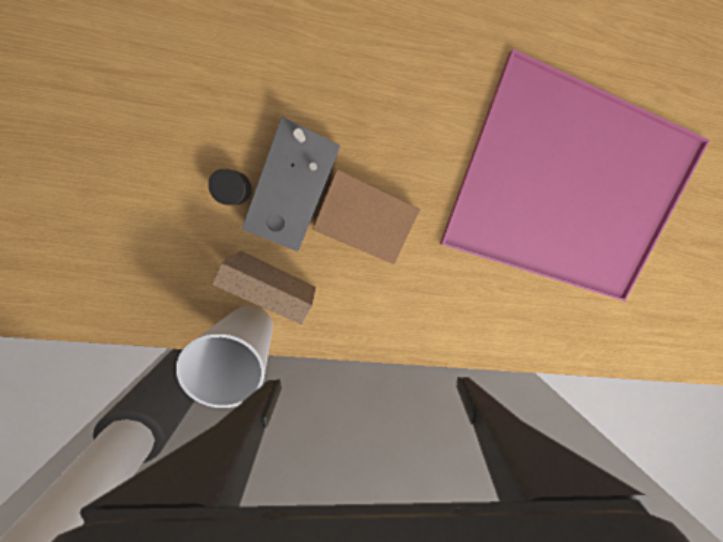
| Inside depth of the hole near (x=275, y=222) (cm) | 0.7 |
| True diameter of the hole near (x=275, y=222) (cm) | 2.1 |
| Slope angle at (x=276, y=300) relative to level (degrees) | 1 |
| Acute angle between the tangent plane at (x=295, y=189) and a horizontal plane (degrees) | 0 |
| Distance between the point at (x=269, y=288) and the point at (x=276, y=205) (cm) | 9.8 |
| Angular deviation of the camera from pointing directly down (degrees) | 15 |
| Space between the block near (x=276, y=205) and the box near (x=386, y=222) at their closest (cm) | 0.6 |
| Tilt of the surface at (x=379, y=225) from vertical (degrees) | 90 |
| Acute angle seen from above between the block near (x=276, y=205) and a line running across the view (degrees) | 66 |
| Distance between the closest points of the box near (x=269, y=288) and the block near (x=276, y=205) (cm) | 3.2 |
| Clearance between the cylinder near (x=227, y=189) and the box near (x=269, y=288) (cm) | 5.6 |
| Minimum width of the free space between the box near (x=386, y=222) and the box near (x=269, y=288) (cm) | 7.0 |
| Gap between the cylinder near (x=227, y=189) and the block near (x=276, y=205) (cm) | 0.9 |
